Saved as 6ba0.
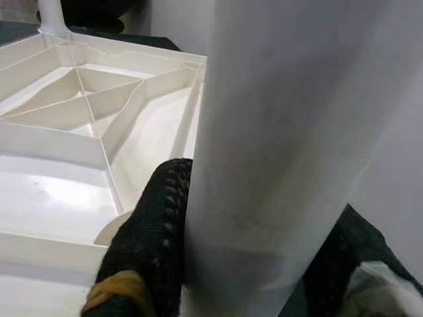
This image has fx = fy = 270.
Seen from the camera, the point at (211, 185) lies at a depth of 2.1in.
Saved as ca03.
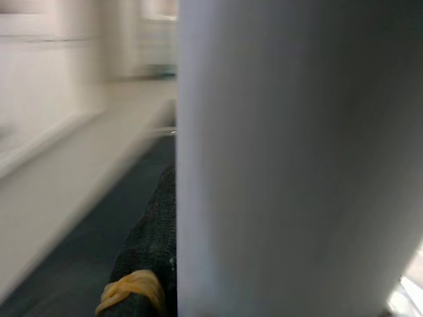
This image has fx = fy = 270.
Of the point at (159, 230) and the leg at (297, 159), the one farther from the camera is the point at (159, 230).
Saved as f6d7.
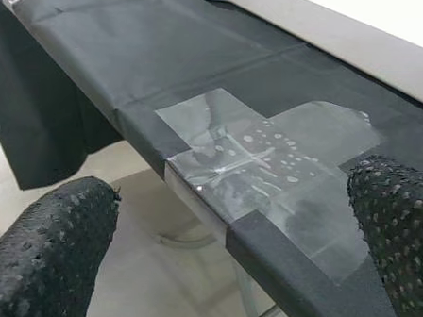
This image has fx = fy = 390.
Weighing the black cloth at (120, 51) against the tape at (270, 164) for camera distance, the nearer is the tape.
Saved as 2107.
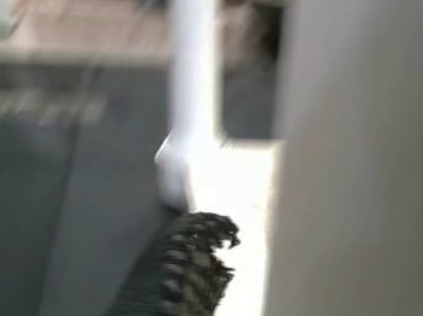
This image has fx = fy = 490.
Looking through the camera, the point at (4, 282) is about 11.4in away.
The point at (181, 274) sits 3.0in from the camera.
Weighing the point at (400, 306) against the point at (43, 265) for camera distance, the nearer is the point at (400, 306).
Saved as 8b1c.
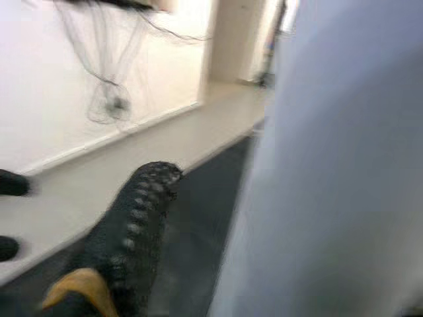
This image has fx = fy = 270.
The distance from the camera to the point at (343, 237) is 2.5in.
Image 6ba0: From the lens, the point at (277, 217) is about 2.0in away.
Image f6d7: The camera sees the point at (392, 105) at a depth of 9.9in.
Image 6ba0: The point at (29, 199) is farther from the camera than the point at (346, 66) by 5.4in.
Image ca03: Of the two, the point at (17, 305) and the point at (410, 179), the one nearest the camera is the point at (410, 179).
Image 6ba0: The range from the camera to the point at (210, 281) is 2.4in.
